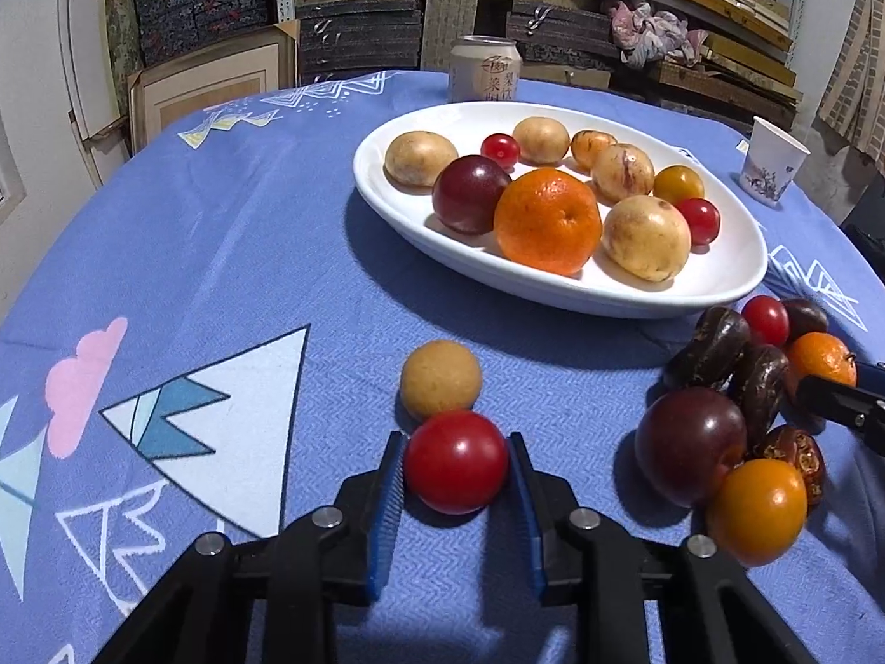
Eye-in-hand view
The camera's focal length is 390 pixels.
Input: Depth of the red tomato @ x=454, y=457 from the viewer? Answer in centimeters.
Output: approximately 10.2 cm
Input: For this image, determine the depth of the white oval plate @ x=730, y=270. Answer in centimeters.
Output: approximately 17.8 cm
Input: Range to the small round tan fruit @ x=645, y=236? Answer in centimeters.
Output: approximately 15.5 cm
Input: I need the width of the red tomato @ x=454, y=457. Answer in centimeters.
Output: approximately 2.9 cm
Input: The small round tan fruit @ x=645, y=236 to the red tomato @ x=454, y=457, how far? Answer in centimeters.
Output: approximately 12.9 cm
